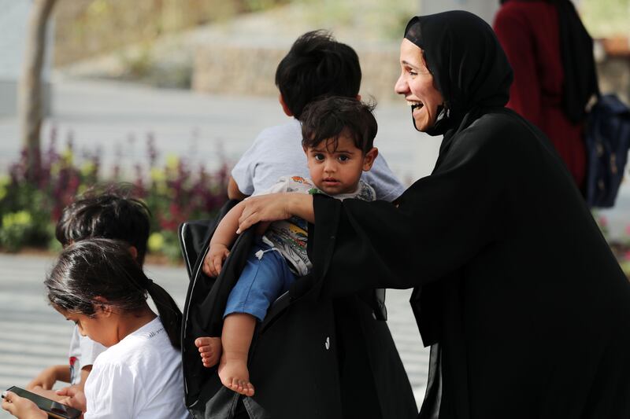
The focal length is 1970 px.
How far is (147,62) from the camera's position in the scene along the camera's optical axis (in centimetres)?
4441

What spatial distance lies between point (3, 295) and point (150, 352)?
6895 mm

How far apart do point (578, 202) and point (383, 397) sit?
0.86 meters

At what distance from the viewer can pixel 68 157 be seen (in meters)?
14.9

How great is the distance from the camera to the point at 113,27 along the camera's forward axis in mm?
49156

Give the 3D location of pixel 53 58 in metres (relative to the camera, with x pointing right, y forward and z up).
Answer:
(-6.46, 48.62, 3.73)

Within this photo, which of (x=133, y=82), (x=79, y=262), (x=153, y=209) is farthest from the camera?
(x=133, y=82)

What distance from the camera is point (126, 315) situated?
540cm

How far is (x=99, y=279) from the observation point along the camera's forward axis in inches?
207

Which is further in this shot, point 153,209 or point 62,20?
point 62,20

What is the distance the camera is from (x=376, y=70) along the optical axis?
131 ft

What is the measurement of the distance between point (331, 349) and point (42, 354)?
207 inches

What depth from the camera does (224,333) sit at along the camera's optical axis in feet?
15.5

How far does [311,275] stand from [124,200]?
1999 millimetres

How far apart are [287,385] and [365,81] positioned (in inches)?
1394

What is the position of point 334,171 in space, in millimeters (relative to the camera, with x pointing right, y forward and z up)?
(47, 4816, 92)

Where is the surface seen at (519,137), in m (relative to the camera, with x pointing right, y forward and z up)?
(0.47, 4.53, 0.16)

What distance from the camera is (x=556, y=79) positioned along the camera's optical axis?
9281mm

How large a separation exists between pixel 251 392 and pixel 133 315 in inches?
34.4

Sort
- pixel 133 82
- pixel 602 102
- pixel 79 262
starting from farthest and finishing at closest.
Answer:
pixel 133 82 > pixel 602 102 > pixel 79 262

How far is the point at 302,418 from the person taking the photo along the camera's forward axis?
4613mm

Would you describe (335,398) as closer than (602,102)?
Yes

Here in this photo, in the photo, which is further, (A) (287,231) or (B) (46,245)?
(B) (46,245)
